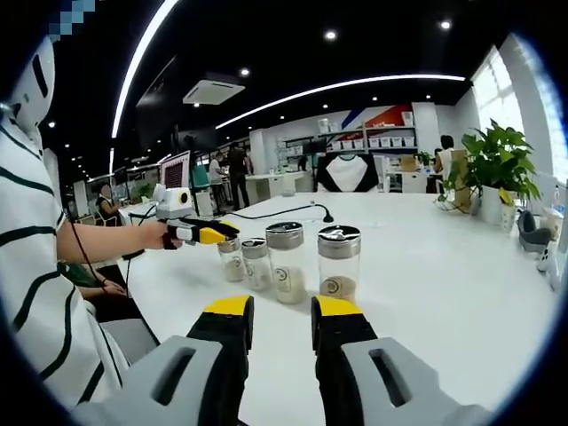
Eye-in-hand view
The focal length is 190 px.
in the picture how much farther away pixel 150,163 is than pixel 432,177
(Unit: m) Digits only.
2.53

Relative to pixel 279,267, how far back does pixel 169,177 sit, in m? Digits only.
0.66

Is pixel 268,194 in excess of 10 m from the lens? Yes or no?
no

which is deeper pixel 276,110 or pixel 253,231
pixel 276,110

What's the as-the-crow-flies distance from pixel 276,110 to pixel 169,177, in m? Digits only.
5.14

